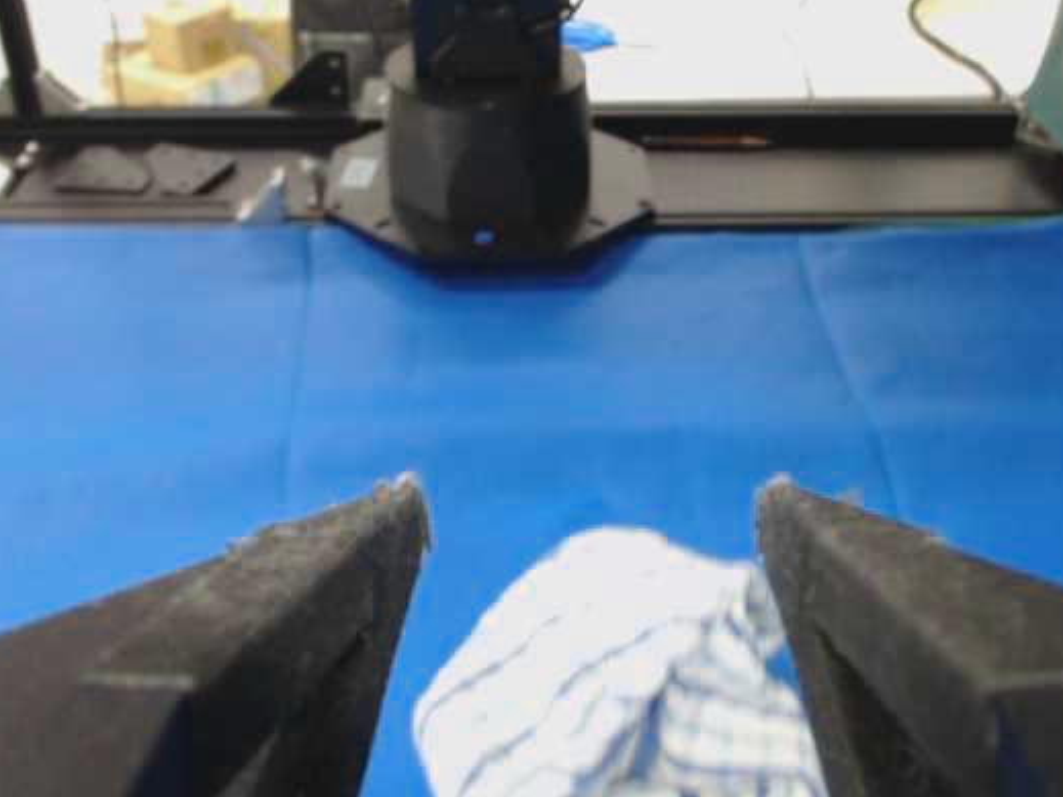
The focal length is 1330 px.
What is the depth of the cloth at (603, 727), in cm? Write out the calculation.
True span ≈ 12.2 cm
Opposite edges: (428, 776), (776, 680)
Apparent span = √((776 - 428)² + (776 - 680)²) = 361 px
Depth = focal length · true span / apparent span = 1330 · 12.2 / 361 = 44.9 cm
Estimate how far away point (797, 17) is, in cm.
123.4
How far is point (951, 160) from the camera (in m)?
0.974
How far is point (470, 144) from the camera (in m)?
0.768
